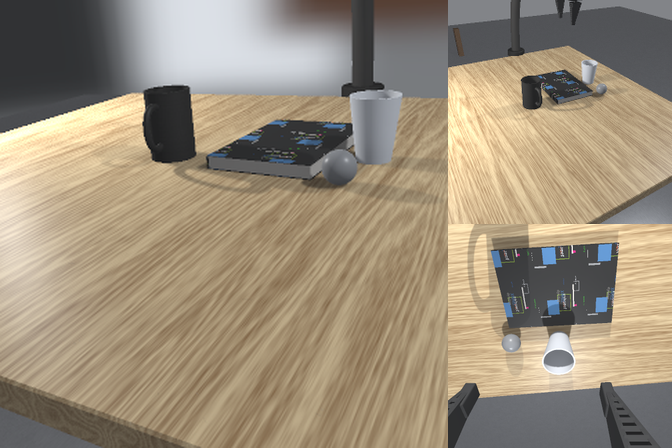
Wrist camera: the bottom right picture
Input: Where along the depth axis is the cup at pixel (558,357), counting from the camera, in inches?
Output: 15.7 in
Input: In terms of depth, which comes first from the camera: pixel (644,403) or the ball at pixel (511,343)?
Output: the ball at pixel (511,343)
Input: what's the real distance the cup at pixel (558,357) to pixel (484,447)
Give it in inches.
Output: 94.7 in
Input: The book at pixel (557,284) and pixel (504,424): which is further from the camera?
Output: pixel (504,424)
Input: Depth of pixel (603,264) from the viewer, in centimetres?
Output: 31.6 cm
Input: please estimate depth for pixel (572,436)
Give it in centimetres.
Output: 205.3 cm
